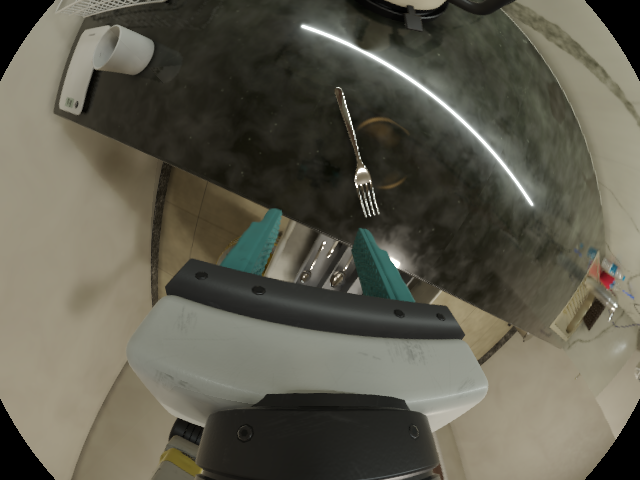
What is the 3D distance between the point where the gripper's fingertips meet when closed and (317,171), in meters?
0.15

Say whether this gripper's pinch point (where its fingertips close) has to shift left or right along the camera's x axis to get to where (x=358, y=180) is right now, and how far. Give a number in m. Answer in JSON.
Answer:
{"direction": "right", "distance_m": 0.058}

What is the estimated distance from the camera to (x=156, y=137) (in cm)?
26.6

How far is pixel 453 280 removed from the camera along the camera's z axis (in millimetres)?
391

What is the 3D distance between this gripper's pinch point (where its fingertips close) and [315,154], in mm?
157

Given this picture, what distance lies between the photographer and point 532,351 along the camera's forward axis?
1385 millimetres

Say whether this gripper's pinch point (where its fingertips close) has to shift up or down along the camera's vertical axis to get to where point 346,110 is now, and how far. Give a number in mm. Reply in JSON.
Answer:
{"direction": "up", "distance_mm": 173}

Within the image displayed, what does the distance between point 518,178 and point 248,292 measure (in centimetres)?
50.4

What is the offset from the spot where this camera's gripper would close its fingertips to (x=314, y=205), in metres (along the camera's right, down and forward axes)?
(-0.007, -0.045, 0.140)

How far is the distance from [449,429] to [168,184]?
4.08 m

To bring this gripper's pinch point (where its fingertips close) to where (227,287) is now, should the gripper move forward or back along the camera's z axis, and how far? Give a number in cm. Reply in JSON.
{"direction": "back", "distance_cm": 12.2}

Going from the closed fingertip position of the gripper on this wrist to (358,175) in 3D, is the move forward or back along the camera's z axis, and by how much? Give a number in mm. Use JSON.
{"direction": "forward", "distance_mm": 112}

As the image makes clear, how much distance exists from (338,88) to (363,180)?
0.462 feet

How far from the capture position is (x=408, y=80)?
0.24 metres

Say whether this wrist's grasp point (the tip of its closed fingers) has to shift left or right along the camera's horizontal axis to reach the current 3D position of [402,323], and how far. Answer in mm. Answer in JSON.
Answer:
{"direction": "right", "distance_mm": 31}

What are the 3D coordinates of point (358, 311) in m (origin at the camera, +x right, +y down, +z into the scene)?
(0.013, 0.024, 0.069)

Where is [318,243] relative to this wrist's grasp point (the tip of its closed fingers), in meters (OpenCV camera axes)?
(-0.002, 0.016, 0.368)

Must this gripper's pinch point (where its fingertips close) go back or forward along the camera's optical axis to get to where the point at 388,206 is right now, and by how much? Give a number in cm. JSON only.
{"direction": "forward", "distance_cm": 14.0}

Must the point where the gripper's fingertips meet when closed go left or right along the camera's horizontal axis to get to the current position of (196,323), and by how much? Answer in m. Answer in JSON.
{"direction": "left", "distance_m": 0.030}

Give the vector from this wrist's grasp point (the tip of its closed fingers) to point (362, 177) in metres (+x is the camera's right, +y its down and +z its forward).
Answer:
(0.064, -0.084, 0.115)
